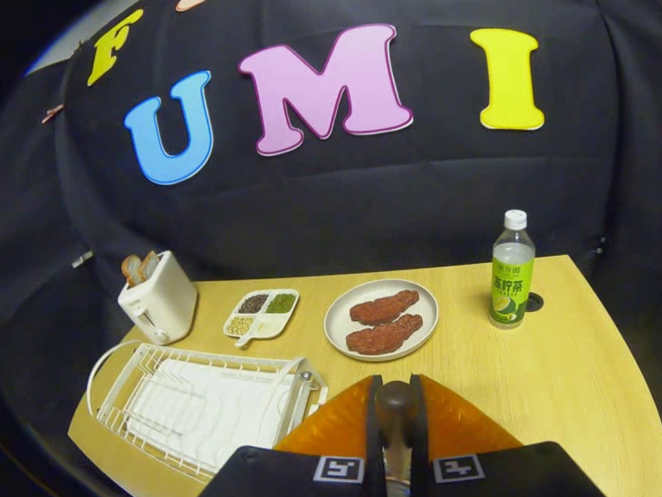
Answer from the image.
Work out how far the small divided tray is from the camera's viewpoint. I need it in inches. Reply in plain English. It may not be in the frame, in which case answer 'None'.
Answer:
The camera is separated from the small divided tray by 23 in.
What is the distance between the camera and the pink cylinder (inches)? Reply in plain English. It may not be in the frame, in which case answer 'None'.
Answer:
None
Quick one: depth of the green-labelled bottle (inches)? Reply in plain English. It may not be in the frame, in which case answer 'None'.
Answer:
Seen from the camera, the green-labelled bottle lies at a depth of 13 in.
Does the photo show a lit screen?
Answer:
No
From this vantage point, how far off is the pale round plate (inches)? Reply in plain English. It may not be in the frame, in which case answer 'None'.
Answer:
The pale round plate appears at a camera distance of 19 in.
